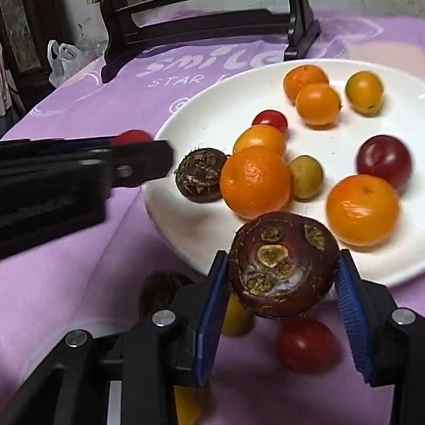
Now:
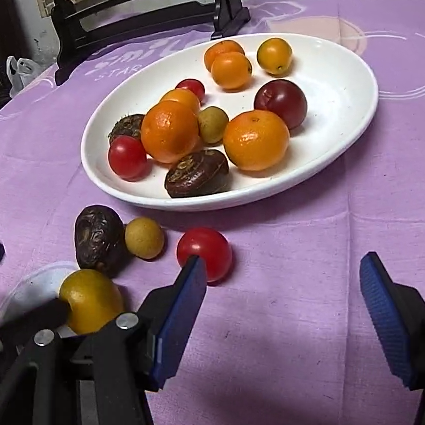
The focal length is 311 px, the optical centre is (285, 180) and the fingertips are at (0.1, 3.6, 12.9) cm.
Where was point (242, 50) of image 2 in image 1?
[326, 79]
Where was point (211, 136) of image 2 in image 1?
[304, 191]
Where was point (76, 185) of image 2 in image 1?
[130, 225]
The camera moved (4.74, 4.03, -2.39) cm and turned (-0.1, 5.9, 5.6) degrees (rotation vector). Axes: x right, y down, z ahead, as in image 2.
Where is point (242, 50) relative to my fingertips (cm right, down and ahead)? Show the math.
Match in image 1: (326, 79)
Lens distortion: too large to triangulate
Depth ≈ 31.1 cm
Right of the camera ≈ -4.7 cm
Down from the camera ≈ -13.9 cm
Offset = (right, down, depth) - fingertips = (-4.7, -13.9, 31.1) - (0.1, 3.6, 12.9) = (-4.8, -17.5, 18.2) cm
Between the fingers? no
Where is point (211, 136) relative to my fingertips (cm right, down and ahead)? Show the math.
Match in image 1: (304, 191)
Lens distortion: small
Corrected for the turn = (304, 191) rotated by (0.1, -5.9, -5.6) degrees = (273, 190)
Parallax in x = 273 - 211 = 62 px
Pixels from centre = 273 - 285 = -12 px
Depth = (focal length * move right - pixels from centre * move ahead) / parallax = (311 * 4.74 - (-12) * (-2.39)) / 62 = (1474.14 - 28.68) / 62 = 1445.46 / 62 = 23.3 cm
Right of the camera ≈ -5.7 cm
Down from the camera ≈ -3.4 cm
Offset = (right, down, depth) - fingertips = (-5.7, -3.4, 23.3) - (0.1, 3.6, 12.9) = (-5.8, -7.0, 10.4) cm
Between the fingers? no
